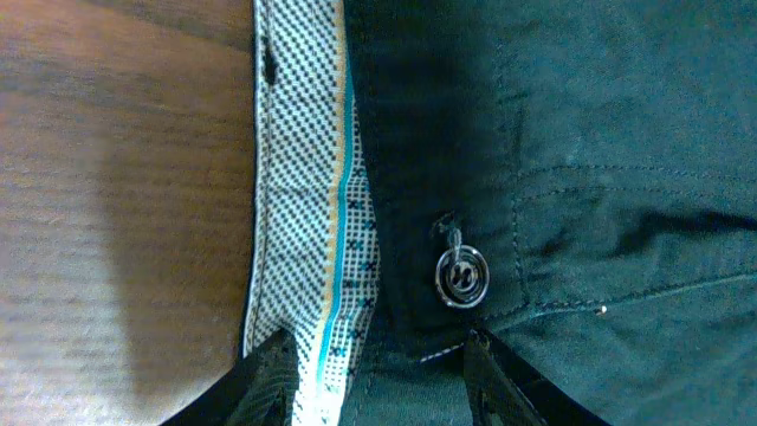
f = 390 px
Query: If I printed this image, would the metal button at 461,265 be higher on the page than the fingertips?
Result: yes
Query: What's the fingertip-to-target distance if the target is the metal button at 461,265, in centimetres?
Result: 3.2 centimetres
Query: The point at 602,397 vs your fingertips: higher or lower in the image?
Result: lower
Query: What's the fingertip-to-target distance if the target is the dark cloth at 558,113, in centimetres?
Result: 8.5 centimetres
